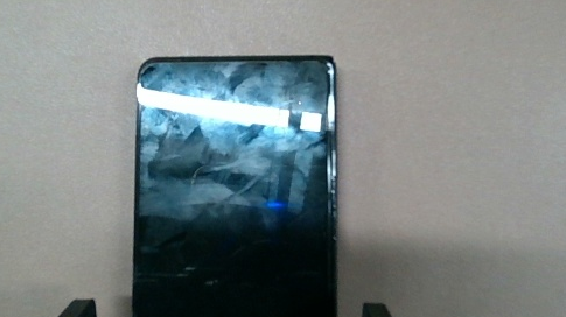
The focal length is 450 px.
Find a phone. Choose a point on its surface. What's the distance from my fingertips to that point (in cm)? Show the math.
Where the fingertips would meet: at (233, 314), depth ≈ 16.4 cm
Phone: at (235, 236), depth ≈ 15.9 cm
Forward = object depth - fingertip depth = 15.9 - 16.4 = -0.5 cm
Right of the fingertips ≈ 0.1 cm
Down from the fingertips ≈ -2.9 cm
Straight-line distance = √(forward² + right² + down²) = √((-0.5)² + 0.1² + (-2.9)²) = 2.9 cm
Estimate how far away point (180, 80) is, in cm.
16.4
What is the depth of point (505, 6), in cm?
17.0
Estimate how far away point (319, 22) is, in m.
0.171
